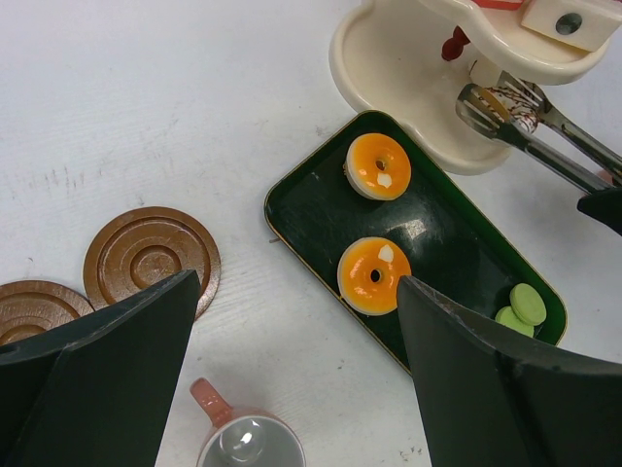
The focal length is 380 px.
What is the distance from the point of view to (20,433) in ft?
0.204

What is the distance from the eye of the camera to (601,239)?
470mm

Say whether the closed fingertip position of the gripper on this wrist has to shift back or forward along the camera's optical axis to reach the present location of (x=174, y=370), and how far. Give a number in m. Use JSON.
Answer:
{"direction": "back", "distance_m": 0.023}

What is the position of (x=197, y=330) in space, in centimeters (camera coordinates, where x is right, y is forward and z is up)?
(-9.5, 32.5, -7.8)

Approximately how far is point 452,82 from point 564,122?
135mm

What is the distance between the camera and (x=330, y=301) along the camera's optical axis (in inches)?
14.23

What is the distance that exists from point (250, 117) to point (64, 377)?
34.6cm

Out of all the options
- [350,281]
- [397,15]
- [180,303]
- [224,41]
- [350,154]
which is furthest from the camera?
[397,15]

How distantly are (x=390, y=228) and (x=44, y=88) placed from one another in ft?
1.140

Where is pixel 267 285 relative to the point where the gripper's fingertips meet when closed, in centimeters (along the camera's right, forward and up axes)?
(-3.3, 20.0, -2.6)

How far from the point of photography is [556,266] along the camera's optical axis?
1.451 feet

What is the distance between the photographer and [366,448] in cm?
33.9

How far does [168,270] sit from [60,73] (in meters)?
0.207

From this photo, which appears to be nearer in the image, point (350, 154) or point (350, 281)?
point (350, 281)

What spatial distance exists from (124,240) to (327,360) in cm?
20.6

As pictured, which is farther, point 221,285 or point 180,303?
point 221,285

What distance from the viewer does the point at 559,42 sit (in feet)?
1.038

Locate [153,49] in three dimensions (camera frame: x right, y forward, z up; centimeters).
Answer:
(-15.4, 37.2, 18.6)

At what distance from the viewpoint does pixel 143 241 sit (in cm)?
32.7

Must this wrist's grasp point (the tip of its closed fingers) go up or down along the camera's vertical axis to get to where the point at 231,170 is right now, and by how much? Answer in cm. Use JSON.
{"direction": "up", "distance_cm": 8.1}

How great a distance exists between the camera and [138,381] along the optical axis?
0.327ft

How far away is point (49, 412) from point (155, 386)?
0.153ft

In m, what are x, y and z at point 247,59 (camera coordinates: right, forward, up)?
(-0.065, 0.397, 0.186)

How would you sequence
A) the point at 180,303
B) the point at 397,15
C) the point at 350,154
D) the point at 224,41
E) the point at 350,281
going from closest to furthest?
the point at 180,303 < the point at 350,281 < the point at 350,154 < the point at 224,41 < the point at 397,15

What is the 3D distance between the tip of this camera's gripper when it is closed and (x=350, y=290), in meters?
0.192

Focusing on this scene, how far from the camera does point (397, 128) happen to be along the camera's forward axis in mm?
405

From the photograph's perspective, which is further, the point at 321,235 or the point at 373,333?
the point at 321,235
